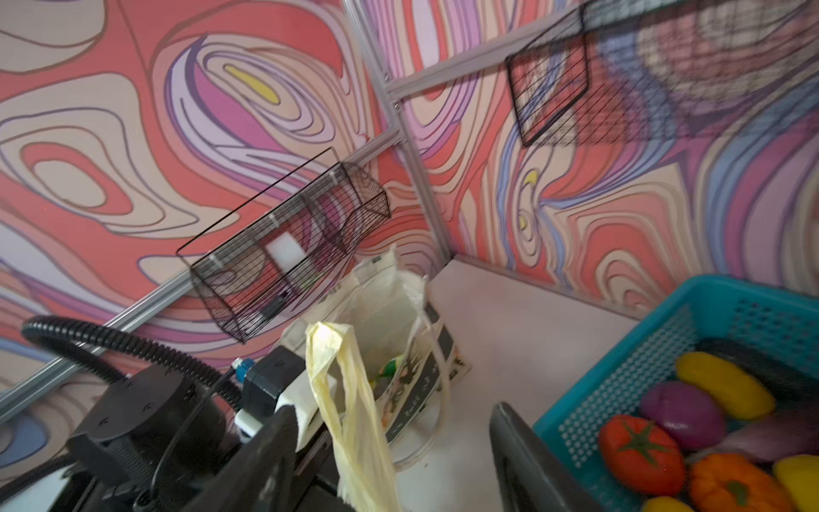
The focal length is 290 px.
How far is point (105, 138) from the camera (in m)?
0.454
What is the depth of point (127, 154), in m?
0.472
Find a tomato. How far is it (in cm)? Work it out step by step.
Location: (641, 454)
Endpoints: (619, 480), (666, 433)
Apparent size = sqrt((666 - 619)^2 + (480 - 433)^2) = 66 px
Real size: about 7.4 cm
Depth = focal length * real size / apparent size = 290 * 7.4 / 66 = 32.5 cm
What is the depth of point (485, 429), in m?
0.471
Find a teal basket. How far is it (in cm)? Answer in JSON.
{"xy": [718, 306], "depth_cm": 39.3}
